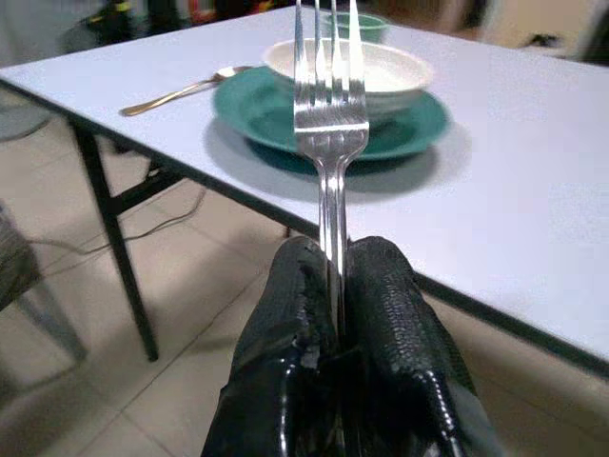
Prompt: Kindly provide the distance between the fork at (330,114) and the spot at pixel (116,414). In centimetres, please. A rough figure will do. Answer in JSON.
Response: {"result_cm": 89}

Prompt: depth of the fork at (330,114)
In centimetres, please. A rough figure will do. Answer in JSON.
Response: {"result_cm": 13}

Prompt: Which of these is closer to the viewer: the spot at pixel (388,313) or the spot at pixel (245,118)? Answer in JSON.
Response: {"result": "spot at pixel (388,313)"}

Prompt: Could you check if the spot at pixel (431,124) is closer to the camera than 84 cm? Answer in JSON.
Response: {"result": true}

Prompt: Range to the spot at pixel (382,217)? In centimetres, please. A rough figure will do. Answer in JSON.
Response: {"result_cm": 27}

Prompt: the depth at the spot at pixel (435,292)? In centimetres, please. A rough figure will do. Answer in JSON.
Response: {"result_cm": 24}

